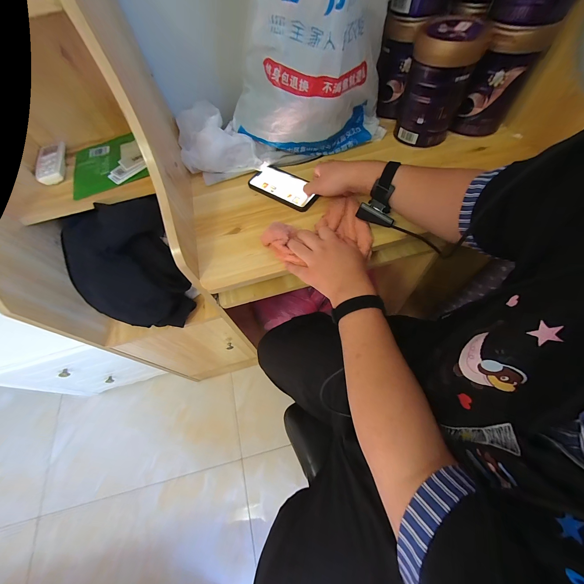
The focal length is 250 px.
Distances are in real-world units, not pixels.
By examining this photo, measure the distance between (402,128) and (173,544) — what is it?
1464mm

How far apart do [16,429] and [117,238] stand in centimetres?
132.6

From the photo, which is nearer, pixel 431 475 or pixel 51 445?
pixel 431 475

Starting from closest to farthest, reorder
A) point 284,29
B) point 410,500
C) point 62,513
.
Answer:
point 410,500 < point 284,29 < point 62,513

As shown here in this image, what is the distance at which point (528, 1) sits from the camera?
42.5 centimetres

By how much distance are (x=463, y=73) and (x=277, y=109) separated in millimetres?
369

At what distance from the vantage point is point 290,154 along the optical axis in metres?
0.621

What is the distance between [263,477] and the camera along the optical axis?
932 mm

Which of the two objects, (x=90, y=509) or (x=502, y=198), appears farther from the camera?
(x=90, y=509)

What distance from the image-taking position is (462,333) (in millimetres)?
300

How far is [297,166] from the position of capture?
24.91 inches

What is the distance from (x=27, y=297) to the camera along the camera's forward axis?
47.5 cm

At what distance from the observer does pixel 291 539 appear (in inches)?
18.68

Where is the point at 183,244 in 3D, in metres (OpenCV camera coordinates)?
(-0.199, -0.087, 0.458)

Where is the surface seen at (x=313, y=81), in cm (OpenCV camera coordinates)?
(3.8, -37.5, 44.3)

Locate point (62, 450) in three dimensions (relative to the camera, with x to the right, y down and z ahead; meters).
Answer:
(-0.980, 0.680, 1.065)

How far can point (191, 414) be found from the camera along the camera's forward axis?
1074 mm

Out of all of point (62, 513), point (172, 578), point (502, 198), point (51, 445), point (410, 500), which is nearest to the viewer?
point (410, 500)

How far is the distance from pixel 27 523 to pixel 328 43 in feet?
5.500

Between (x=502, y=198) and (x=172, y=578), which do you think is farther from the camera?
(x=172, y=578)

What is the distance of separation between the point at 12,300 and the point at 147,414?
2.769 feet

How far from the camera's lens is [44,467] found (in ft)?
3.357

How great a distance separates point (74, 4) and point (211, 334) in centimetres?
64.0
